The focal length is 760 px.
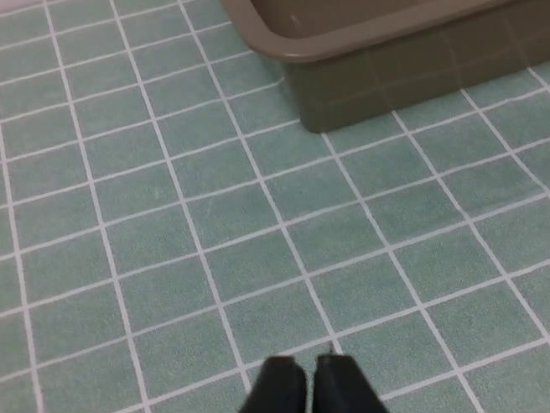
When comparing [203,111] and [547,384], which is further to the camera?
[203,111]

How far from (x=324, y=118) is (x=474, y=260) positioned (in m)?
0.122

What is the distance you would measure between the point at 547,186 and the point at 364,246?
11.3cm

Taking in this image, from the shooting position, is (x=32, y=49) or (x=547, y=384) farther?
(x=32, y=49)

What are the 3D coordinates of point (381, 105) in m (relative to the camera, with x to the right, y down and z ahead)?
(0.064, -0.061, 0.454)

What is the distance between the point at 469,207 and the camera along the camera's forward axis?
16.43 inches

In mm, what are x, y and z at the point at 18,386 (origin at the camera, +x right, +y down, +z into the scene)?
(-121, 85, 361)

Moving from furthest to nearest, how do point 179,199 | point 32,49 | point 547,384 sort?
point 32,49 → point 179,199 → point 547,384

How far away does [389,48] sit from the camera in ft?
1.348

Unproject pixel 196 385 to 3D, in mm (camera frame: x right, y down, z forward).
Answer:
(-37, 84, 355)

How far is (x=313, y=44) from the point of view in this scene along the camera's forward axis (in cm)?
38.0

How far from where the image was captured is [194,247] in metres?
0.411

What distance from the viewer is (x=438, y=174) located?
1.430ft

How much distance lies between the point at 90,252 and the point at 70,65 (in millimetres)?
169

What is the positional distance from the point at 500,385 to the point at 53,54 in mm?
371

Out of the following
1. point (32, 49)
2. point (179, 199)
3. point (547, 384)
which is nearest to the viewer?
point (547, 384)

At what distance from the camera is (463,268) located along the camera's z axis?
0.391m

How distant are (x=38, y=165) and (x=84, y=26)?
139 millimetres

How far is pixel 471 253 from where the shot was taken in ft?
1.300

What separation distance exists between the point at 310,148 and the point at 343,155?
0.021m

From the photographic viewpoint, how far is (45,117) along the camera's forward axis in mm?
490

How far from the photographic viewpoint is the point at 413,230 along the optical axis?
41.0 cm
